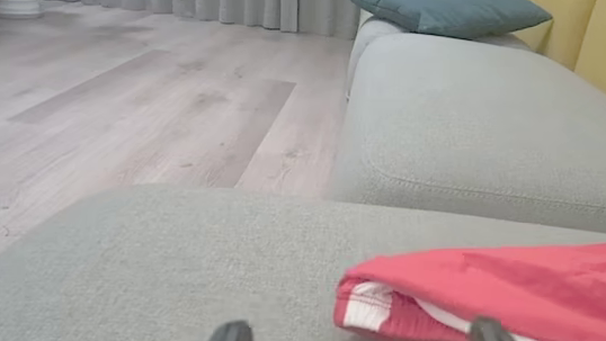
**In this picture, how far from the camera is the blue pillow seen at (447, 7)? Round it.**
170 centimeters

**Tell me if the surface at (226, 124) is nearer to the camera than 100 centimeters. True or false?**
false

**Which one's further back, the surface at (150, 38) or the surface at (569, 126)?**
the surface at (150, 38)

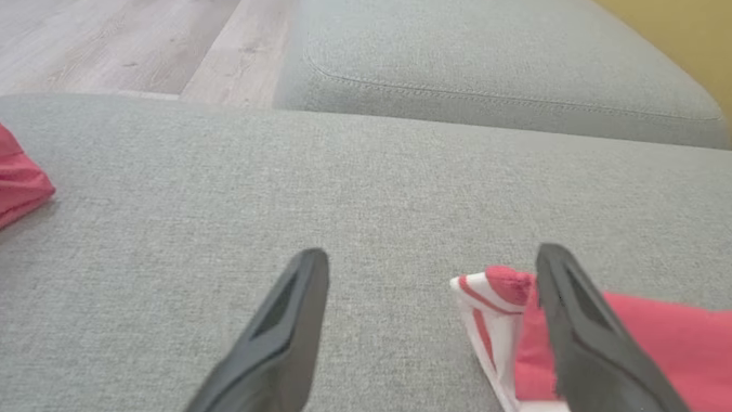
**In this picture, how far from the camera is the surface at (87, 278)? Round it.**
24 centimeters

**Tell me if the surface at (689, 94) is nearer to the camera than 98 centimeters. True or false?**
true

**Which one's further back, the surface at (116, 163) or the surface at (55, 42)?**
the surface at (55, 42)

